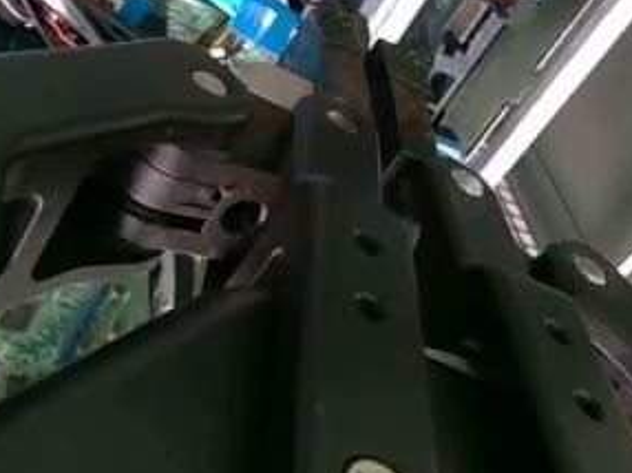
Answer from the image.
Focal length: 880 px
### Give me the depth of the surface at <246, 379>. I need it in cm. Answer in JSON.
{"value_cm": 8.0}

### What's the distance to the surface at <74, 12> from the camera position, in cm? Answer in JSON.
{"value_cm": 24.7}

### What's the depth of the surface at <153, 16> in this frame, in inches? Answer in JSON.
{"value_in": 10.6}

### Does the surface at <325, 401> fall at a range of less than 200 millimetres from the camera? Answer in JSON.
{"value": true}

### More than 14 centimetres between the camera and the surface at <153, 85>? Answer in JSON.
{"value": false}

